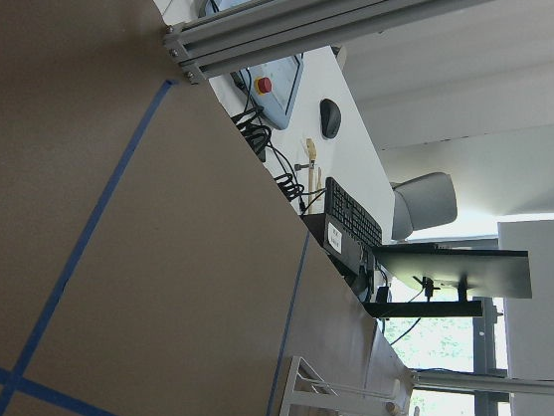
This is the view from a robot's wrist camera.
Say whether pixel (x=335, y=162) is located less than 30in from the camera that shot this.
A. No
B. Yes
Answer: A. No
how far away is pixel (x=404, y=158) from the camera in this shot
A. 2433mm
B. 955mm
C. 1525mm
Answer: A. 2433mm
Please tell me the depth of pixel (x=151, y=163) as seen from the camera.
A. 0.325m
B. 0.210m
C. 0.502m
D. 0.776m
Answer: C. 0.502m
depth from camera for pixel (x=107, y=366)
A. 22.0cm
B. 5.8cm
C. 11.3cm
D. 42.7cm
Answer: D. 42.7cm
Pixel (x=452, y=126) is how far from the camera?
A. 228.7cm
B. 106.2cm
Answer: A. 228.7cm
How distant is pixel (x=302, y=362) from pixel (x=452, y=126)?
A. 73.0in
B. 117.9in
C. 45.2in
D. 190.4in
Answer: A. 73.0in
